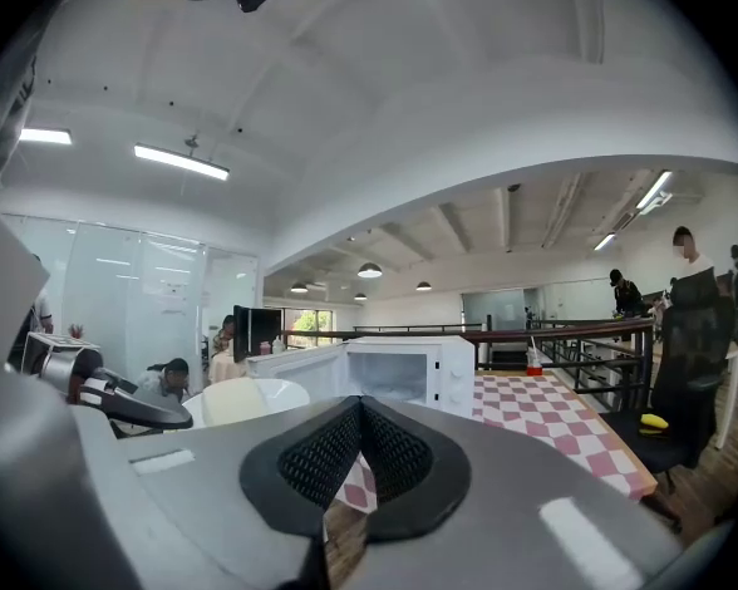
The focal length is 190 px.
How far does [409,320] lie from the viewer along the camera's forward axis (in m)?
5.361

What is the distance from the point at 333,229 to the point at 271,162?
1.776 meters

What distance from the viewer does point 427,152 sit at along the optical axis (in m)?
1.581

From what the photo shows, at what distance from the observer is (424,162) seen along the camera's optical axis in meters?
1.591

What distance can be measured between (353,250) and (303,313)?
232.7 cm

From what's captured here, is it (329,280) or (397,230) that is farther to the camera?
(329,280)

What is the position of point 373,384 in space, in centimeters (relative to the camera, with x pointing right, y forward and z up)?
(2.1, 80.1, -40.2)

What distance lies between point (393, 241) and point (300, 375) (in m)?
4.875

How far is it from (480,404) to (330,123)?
3321 millimetres

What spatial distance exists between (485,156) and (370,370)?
6.121 ft

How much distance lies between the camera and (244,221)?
2941 millimetres

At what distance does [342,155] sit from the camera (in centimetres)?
232.9

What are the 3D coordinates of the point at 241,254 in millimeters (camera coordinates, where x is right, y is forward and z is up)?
(-2242, 2930, 733)

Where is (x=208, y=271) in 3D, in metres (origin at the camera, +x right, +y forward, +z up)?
(-2.654, 2.573, 0.401)

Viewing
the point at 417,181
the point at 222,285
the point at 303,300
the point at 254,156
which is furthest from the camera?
the point at 303,300

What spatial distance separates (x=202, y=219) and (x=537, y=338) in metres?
4.333

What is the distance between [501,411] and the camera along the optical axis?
0.531 metres

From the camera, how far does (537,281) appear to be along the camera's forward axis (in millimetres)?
4211

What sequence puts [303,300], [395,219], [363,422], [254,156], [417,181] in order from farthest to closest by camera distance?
[303,300] → [254,156] → [395,219] → [417,181] → [363,422]

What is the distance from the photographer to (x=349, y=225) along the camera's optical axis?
208.8 cm

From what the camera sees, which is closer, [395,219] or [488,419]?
[488,419]

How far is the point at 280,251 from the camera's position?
3.046m

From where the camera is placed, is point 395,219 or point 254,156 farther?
point 254,156
